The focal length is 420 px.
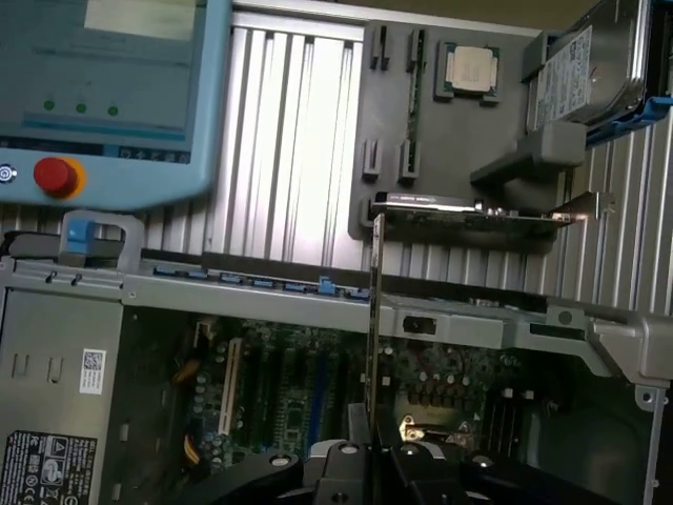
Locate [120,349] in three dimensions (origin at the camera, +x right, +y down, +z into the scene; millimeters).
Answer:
(-127, 55, 243)

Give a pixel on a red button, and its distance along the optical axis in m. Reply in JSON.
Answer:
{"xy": [55, 175], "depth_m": 0.341}

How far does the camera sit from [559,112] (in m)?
0.35

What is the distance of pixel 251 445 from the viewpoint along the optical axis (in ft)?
1.27

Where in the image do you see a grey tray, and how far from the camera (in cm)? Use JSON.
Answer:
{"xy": [463, 138], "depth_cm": 41.0}

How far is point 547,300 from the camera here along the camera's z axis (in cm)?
36.4

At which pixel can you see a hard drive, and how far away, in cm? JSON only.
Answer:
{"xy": [583, 68], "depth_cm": 32.0}

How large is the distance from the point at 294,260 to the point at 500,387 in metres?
0.23

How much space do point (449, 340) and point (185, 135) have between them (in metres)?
0.29

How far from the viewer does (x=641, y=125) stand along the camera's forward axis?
27.7 cm

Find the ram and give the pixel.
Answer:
[374, 317]

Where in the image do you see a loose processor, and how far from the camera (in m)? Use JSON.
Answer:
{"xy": [470, 68], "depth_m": 0.396}

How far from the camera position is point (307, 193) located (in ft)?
1.36

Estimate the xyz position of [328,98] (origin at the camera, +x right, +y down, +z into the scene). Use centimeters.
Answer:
(-0.7, -16.0, 41.7)

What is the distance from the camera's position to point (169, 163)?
0.36 meters

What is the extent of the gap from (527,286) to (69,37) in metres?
0.50

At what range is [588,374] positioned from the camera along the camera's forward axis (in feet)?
1.07

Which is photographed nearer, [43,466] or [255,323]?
[43,466]

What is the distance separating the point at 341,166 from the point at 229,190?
0.11 m

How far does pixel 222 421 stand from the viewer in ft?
1.23

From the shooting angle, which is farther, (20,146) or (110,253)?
(20,146)

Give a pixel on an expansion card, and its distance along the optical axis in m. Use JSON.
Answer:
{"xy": [474, 223], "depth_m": 0.358}

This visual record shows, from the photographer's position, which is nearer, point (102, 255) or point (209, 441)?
point (102, 255)
